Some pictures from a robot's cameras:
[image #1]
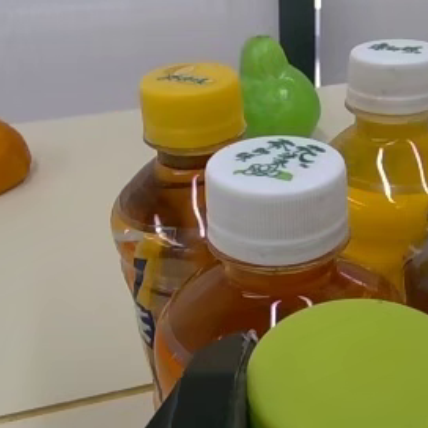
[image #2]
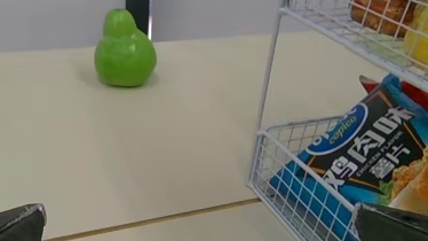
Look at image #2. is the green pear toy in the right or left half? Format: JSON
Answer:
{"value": "left"}
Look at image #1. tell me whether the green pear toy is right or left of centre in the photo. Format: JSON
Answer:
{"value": "right"}
